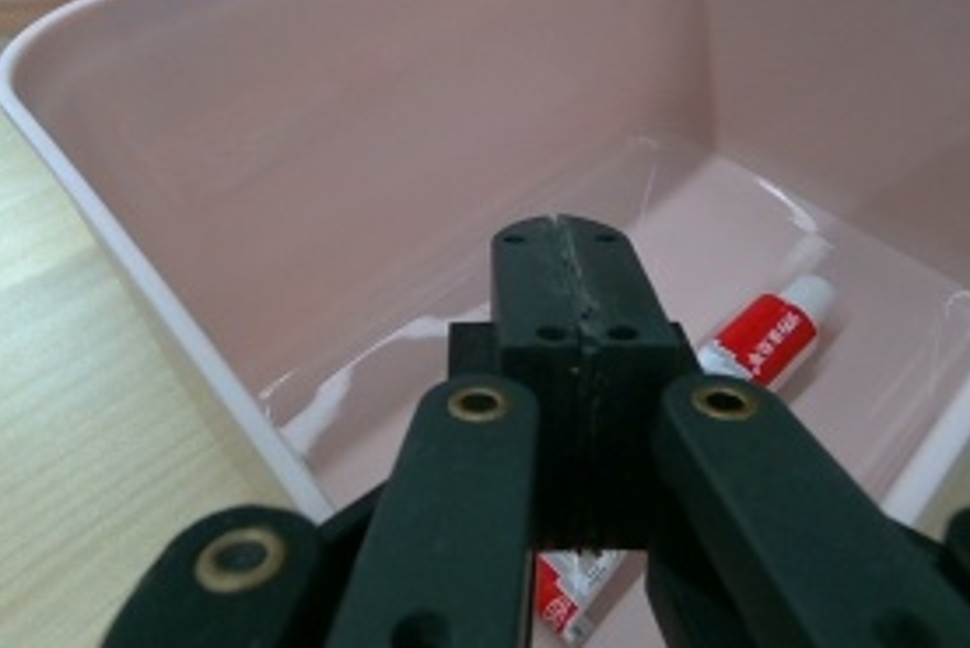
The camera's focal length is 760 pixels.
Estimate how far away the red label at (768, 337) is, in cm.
21.6
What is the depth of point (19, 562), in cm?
20.2
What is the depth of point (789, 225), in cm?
28.3
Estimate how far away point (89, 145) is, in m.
0.175
